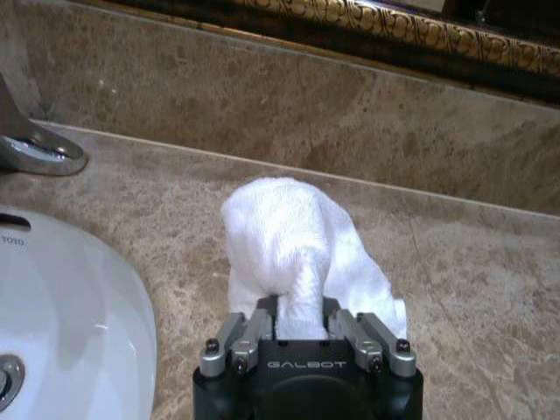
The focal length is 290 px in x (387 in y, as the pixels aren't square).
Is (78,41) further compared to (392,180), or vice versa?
(392,180)

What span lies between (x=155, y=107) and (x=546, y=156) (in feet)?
1.80

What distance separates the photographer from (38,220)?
0.33 meters

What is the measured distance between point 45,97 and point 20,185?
0.347 feet

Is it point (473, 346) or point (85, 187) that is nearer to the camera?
point (473, 346)

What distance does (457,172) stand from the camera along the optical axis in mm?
419

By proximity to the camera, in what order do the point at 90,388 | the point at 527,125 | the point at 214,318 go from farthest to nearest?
the point at 527,125 → the point at 90,388 → the point at 214,318

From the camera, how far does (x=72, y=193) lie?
319 millimetres

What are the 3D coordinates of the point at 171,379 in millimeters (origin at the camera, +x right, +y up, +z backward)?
(-86, -97, -218)

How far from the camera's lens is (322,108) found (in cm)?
37.5

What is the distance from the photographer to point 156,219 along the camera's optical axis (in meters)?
0.32

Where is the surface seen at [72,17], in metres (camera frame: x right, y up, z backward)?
(-0.243, 0.168, -0.326)

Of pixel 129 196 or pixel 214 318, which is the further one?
pixel 129 196

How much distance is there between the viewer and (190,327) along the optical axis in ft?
0.81

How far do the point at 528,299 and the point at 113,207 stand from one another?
48.8cm

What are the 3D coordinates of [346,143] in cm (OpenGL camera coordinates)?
(9.0, 7.2, -39.9)

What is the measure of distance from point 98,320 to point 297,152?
0.30 metres

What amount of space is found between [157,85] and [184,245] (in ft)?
0.56

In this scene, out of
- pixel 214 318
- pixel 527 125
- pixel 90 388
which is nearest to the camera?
pixel 214 318

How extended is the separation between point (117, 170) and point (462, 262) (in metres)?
0.44

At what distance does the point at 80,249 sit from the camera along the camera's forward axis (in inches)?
13.02

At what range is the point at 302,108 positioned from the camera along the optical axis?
1.229 ft

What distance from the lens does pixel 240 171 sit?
39.4 centimetres
